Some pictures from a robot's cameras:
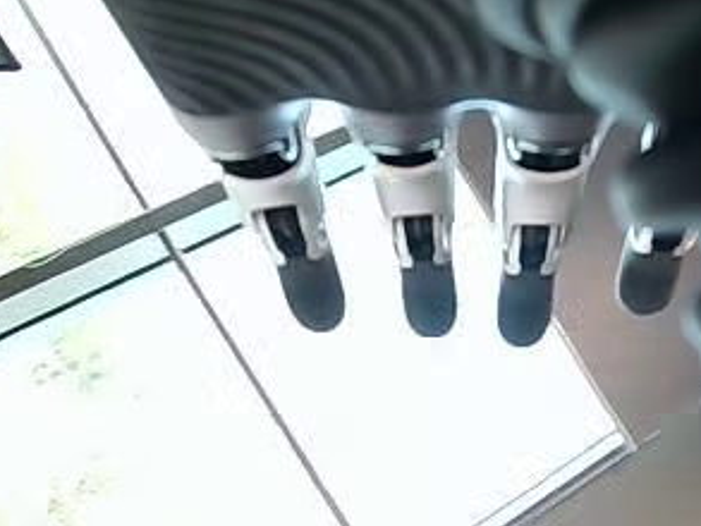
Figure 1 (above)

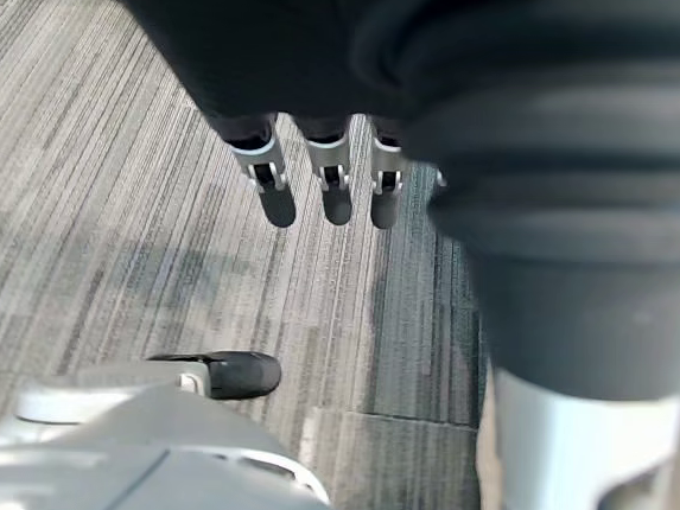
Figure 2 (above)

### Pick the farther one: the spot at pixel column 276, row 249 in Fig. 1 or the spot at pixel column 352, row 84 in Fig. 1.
spot at pixel column 276, row 249 in Fig. 1

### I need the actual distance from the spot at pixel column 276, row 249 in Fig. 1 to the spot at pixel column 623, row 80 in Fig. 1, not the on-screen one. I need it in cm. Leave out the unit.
10.2

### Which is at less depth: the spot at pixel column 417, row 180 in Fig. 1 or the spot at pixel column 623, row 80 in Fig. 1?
spot at pixel column 623, row 80 in Fig. 1

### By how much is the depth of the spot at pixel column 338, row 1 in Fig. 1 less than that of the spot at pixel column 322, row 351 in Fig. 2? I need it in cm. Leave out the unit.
48.6

